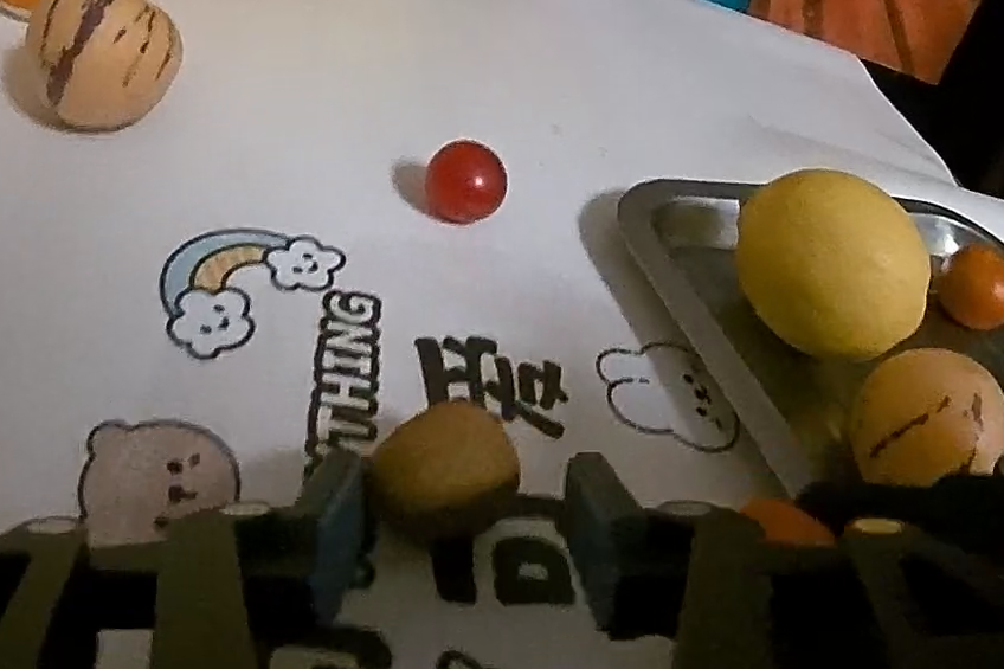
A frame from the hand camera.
Query: Let me know whether the brown fruit exceeds 6.8 cm in width. Reply YES or NO.
Result: NO.
